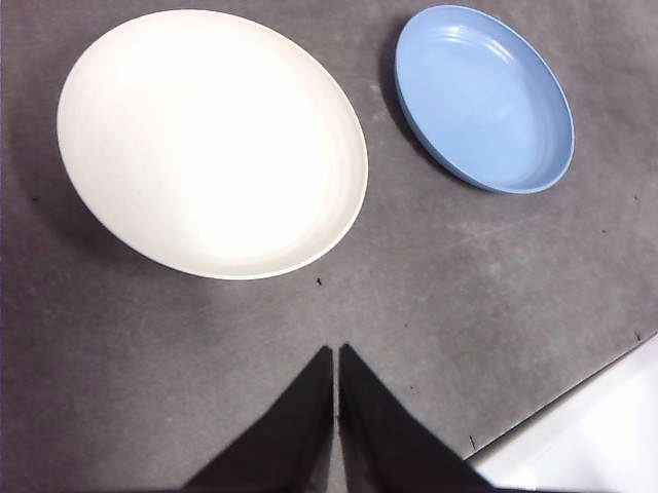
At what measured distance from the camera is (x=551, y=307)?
410 mm

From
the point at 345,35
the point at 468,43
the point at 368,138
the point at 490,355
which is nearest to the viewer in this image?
the point at 490,355

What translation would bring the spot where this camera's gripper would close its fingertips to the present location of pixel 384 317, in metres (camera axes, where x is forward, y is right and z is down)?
(0.220, 0.034, 0.023)

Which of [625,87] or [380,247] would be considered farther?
[625,87]

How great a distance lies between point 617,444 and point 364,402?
39.7 centimetres

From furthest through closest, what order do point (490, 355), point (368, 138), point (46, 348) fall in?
1. point (368, 138)
2. point (490, 355)
3. point (46, 348)

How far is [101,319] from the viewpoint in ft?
0.889

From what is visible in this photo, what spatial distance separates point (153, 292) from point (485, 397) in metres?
0.250

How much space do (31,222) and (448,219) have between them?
0.301 m

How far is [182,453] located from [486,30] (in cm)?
46.8

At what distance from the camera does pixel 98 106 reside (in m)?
0.296

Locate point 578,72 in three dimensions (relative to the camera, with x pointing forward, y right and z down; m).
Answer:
(0.551, 0.284, -0.206)

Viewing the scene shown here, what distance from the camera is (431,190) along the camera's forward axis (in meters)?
0.402

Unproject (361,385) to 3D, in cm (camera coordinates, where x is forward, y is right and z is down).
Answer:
(9.7, 0.5, 2.9)

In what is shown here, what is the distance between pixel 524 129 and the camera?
1.549 ft

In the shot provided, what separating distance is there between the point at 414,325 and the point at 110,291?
0.209m

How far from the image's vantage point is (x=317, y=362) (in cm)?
11.0

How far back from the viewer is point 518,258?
41.5 centimetres

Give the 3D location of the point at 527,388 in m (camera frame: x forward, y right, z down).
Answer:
(0.371, 0.151, 0.112)

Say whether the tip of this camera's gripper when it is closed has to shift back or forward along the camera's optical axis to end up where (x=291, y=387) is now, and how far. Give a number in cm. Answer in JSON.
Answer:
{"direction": "back", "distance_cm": 2.6}

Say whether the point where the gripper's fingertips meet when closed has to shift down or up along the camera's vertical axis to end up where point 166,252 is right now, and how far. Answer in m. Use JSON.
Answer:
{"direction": "up", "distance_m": 0.027}

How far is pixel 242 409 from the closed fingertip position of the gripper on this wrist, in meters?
0.185

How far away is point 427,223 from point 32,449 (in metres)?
0.302

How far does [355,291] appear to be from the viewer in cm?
34.2

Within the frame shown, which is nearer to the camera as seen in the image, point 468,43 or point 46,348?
point 46,348

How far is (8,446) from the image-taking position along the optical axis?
23.5cm

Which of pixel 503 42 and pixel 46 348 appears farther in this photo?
pixel 503 42
